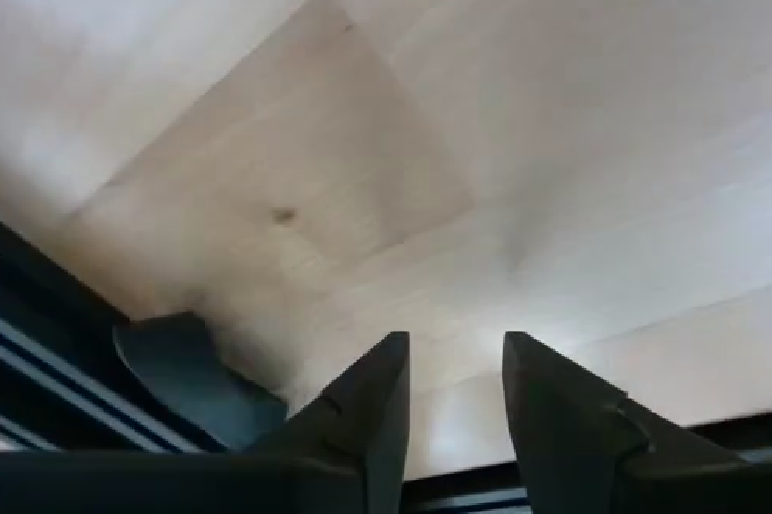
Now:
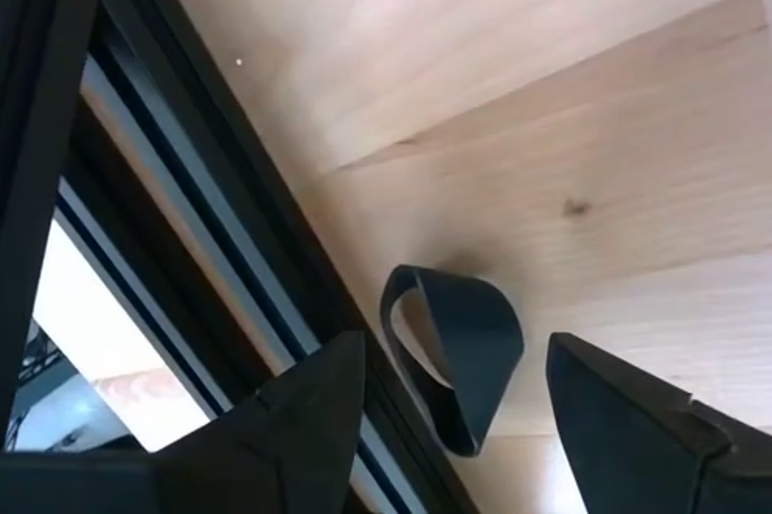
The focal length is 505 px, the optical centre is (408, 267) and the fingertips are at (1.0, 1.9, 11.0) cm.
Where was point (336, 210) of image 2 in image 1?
[86, 252]
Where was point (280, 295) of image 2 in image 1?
[33, 346]
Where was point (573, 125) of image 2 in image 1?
[246, 139]
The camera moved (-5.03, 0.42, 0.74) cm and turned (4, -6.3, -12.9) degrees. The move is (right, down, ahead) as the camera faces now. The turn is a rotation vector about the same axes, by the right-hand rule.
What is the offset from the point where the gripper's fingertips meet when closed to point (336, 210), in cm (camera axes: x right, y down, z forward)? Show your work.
Match in image 1: (86, 252)
Lens distortion: small
Corrected for the turn = (86, 252) rotated by (-4, 6.3, 12.9) degrees = (167, 226)
Parallax in x = 167 − 336 = -169 px
Pixels from centre = 167 − 408 = -241 px
Depth = (focal length × move right − pixels from centre × move ahead) ÷ parallax = (505 × (-5.03) − (-241) × 0.74) ÷ (-169) = (-2540.15 − (-178.34)) ÷ (-169) = -2361.81 ÷ (-169) = 14.0 cm
Right of the camera = (x − centre x) × depth ÷ focal length = (336 − 408) × 14.0 ÷ 505 = -2.0 cm
Down from the camera = (y − centre y) × depth ÷ focal length = (210 − 267) × 14.0 ÷ 505 = -1.6 cm
Offset = (right, down, depth) − fingertips = (-2.0, -1.6, 14.0) − (1.0, 1.9, 11.0) = (-3.0, -3.5, 3.0) cm
Between the fingers? no
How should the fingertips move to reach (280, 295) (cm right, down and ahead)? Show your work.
Match in image 1: (33, 346)
Lens distortion: small
Corrected for the turn = (33, 346) rotated by (-4, 6.3, 12.9) degrees = (99, 301)
Parallax in x = 99 − 280 = -181 px
Pixels from centre = 99 − 408 = -309 px
Depth = (focal length × move right − pixels from centre × move ahead) ÷ parallax = (505 × (-5.03) − (-309) × 0.74) ÷ (-181) = (-2540.15 − (-228.66)) ÷ (-181) = -2311.49 ÷ (-181) = 12.8 cm
Right of the camera = (x − centre x) × depth ÷ focal length = (280 − 408) × 12.8 ÷ 505 = -3.2 cm
Down from the camera = (y − centre y) × depth ÷ focal length = (295 − 267) × 12.8 ÷ 505 = 0.7 cm
Offset = (right, down, depth) − fingertips = (-3.2, 0.7, 12.8) − (1.0, 1.9, 11.0) = (-4.2, -1.2, 1.8) cm
Between the fingers? no
